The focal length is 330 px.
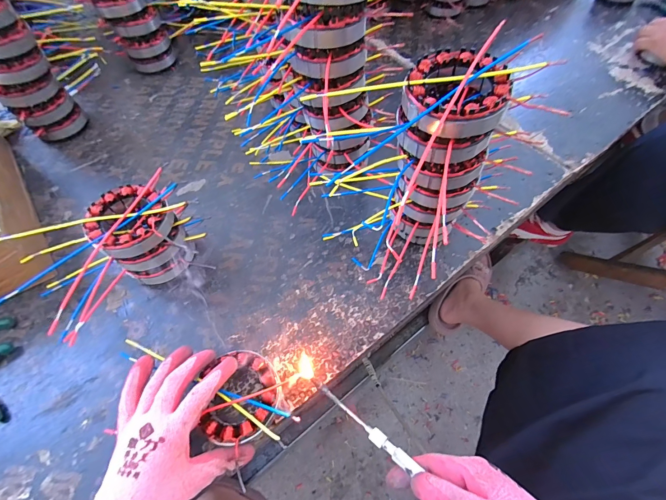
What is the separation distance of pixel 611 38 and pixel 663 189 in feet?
1.256

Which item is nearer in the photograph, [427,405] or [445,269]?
[445,269]

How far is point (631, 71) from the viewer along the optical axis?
2.085ft

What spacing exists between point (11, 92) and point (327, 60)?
49.4 centimetres

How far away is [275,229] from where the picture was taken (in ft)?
1.561

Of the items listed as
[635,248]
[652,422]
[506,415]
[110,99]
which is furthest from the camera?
[635,248]

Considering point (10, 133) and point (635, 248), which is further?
point (635, 248)

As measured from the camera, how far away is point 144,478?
0.262 meters

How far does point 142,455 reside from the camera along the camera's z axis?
27.1 cm

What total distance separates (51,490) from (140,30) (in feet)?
2.308

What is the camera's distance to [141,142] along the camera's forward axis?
1.894 ft

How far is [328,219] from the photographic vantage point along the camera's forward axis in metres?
0.482

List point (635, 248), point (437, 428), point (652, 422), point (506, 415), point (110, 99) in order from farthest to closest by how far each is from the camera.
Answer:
1. point (635, 248)
2. point (437, 428)
3. point (110, 99)
4. point (506, 415)
5. point (652, 422)

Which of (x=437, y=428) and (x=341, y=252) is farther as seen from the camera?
(x=437, y=428)

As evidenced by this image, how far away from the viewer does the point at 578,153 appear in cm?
51.9

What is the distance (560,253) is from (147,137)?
1.127 meters

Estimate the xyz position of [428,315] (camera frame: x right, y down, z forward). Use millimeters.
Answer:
(230, 159, 792)

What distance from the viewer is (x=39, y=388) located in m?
0.371

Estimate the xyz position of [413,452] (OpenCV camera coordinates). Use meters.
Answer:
(0.198, 0.499, 0.807)

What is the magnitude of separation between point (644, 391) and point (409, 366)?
1.855 ft

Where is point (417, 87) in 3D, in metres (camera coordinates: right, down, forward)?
(0.070, -0.135, 0.274)

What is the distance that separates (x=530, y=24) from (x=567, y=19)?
0.097 metres

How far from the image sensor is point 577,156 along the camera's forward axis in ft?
1.689
